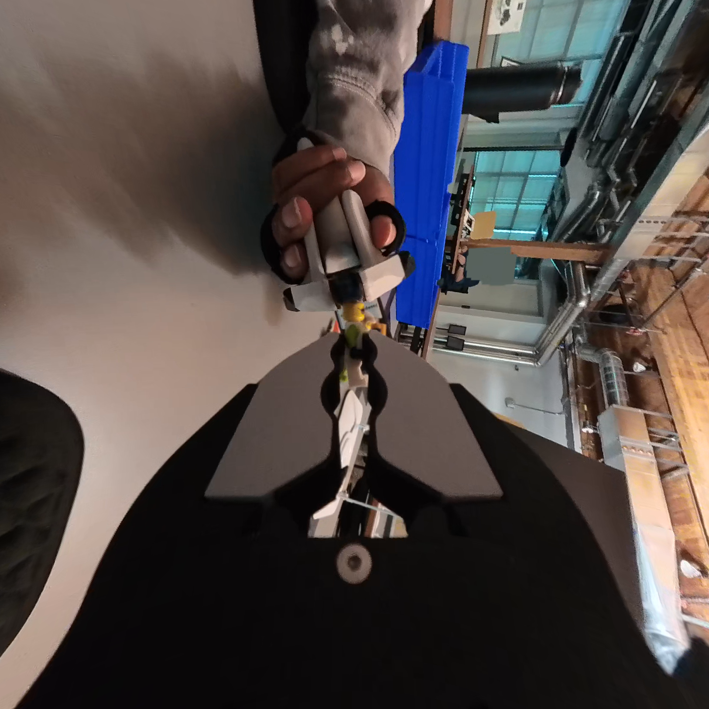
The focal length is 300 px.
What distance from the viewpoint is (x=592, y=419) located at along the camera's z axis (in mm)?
4085

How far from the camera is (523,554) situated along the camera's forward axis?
54 millimetres

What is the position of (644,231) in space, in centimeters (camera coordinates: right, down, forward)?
(326.8, -138.5, 335.6)

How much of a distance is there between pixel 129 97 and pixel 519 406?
5.671 m

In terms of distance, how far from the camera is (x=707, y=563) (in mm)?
2686

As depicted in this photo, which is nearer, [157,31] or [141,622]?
[141,622]

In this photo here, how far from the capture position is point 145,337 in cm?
16.4

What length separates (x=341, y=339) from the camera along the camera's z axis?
0.120 m

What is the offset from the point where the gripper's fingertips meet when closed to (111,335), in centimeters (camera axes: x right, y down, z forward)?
(-12.0, -0.1, 0.3)

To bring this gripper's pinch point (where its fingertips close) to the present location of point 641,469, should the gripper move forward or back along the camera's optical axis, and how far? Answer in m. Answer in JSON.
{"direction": "forward", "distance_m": 2.609}

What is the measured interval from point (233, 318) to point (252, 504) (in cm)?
19.0

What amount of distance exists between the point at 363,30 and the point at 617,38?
739.3 centimetres

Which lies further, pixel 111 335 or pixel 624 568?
pixel 624 568

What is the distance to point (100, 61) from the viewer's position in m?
0.124

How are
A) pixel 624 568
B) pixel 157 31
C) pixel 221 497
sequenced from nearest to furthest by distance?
pixel 221 497
pixel 157 31
pixel 624 568

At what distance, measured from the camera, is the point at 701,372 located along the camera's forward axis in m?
3.016

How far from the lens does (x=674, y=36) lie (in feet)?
11.937

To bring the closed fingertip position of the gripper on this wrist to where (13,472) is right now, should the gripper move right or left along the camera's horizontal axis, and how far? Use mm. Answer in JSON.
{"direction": "left", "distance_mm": 121}

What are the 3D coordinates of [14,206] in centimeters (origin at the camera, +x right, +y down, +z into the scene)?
(-12.3, -5.4, 10.8)

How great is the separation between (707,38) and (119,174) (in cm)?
669.2

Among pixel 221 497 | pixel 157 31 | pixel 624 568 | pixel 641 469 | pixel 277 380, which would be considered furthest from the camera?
pixel 641 469

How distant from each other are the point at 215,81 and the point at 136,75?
0.180ft

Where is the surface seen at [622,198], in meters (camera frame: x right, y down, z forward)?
(3.829, -2.232, 4.245)

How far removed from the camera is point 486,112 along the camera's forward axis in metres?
0.797

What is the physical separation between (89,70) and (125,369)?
12.9 centimetres

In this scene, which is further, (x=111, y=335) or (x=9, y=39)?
(x=111, y=335)

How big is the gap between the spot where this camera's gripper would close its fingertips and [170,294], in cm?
11.4
